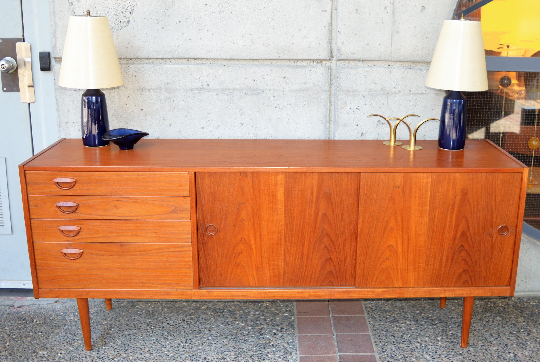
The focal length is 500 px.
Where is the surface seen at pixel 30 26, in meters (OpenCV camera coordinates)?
(-1.25, -0.80, 2.59)

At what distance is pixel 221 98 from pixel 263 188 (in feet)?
2.30

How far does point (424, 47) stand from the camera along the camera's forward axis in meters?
2.58

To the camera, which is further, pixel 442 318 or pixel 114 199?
pixel 442 318

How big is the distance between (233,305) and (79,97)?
1391 mm

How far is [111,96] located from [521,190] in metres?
2.03

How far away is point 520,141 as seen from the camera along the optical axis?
2.78 meters

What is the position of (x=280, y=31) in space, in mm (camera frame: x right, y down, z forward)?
(53, -762, 2543)

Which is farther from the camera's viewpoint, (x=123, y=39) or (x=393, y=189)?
(x=123, y=39)

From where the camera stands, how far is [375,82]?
2613mm

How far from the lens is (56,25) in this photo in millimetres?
2537

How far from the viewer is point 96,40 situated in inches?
89.0

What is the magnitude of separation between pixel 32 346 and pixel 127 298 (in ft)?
1.75

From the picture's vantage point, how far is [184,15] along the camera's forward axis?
8.25ft

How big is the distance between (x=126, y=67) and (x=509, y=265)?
6.86ft

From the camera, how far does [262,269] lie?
7.41ft

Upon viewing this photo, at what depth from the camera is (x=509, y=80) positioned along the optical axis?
2.69m

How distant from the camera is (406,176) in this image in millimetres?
2127

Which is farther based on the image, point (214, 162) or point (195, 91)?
point (195, 91)

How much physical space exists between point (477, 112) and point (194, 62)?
1547mm

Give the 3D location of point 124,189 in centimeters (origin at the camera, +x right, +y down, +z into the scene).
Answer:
(-62, 4, 213)
